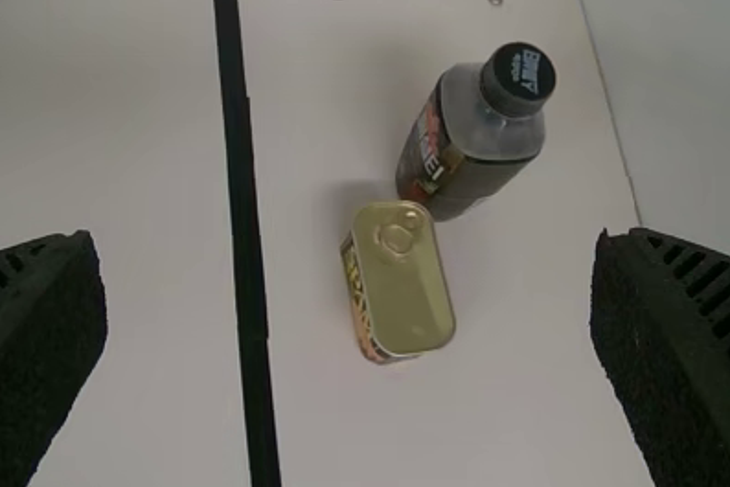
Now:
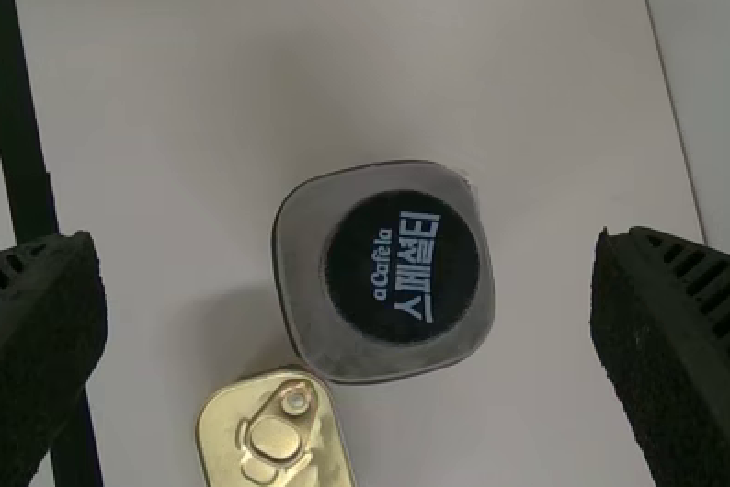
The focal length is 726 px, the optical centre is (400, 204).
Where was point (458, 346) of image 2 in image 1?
[530, 143]
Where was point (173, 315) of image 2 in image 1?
[317, 190]
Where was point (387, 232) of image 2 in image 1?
[516, 56]
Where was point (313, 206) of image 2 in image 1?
[463, 69]
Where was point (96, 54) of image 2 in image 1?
[283, 39]
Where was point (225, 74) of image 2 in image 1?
[357, 62]
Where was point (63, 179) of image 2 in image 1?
[257, 103]
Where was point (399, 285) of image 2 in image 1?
[522, 77]
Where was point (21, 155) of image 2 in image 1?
[232, 85]
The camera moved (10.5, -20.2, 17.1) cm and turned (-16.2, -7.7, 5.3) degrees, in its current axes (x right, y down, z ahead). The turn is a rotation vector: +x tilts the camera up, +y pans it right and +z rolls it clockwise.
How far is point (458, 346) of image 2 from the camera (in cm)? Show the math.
Same point in image 1: (530, 143)
Lens distortion: small
Without the rotation = (530, 143) rotated by (16.2, 7.7, -5.3) degrees = (630, -99)
Disparity in y = -99 - 346 = -445 px
Pixels from centre = -99 - 204 = -303 px
Depth = (focal length · move down - pixels from centre · move ahead) / disparity = (726 · (-20.2) - (-303) · 17.1) / (-445) = (-14665.2 - (-5181.3)) / (-445) = -9483.9 / (-445) = 21.3 cm
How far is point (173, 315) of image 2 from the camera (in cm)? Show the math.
Same point in image 1: (317, 190)
Lens distortion: small
Without the rotation = (317, 190) rotated by (16.2, 7.7, -5.3) degrees = (403, -18)
Disparity in y = -18 - 315 = -333 px
Pixels from centre = -18 - 204 = -222 px
Depth = (focal length · move down - pixels from centre · move ahead) / disparity = (726 · (-20.2) - (-222) · 17.1) / (-333) = (-14665.2 - (-3796.2)) / (-333) = -10869 / (-333) = 32.6 cm
